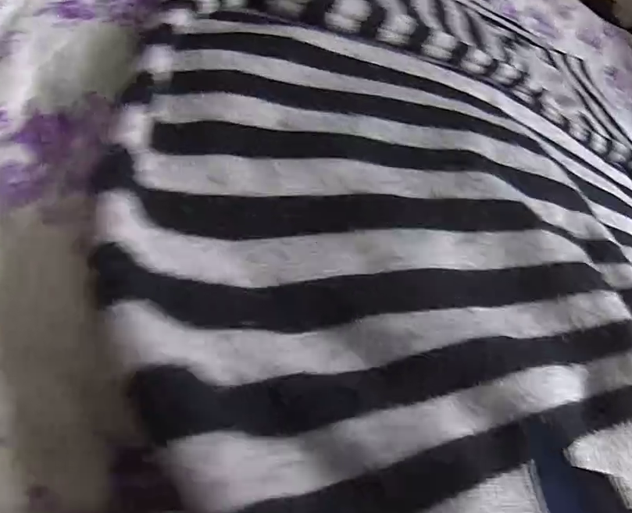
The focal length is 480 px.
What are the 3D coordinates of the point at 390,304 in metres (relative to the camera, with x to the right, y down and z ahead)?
(0.020, 0.013, 0.125)

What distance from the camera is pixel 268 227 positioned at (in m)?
0.123

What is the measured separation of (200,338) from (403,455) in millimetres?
50

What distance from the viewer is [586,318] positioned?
159 millimetres

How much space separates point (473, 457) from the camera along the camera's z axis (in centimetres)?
10.4

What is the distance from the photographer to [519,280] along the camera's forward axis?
15.4cm

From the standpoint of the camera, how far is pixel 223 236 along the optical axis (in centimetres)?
11.5

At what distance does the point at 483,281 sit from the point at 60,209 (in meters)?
0.126

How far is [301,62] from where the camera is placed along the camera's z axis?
0.569 feet

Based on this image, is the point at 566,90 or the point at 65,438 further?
the point at 566,90

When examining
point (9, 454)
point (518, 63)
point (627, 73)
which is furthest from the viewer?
point (627, 73)

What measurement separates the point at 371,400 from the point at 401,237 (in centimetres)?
5.6

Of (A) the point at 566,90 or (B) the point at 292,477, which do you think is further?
(A) the point at 566,90

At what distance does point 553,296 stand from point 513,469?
0.075 metres

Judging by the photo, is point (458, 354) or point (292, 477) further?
point (458, 354)

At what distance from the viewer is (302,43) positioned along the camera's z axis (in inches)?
7.16

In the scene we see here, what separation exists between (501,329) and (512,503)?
0.055 meters

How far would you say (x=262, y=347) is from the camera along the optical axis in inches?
3.96

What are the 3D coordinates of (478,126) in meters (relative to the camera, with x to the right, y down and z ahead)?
(0.073, -0.062, 0.207)

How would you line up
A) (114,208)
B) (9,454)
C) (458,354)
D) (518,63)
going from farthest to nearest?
(518,63)
(458,354)
(114,208)
(9,454)

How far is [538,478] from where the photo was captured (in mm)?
107

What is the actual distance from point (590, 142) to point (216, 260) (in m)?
0.317

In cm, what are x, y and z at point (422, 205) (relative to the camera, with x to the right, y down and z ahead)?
(3.4, -1.7, 15.4)
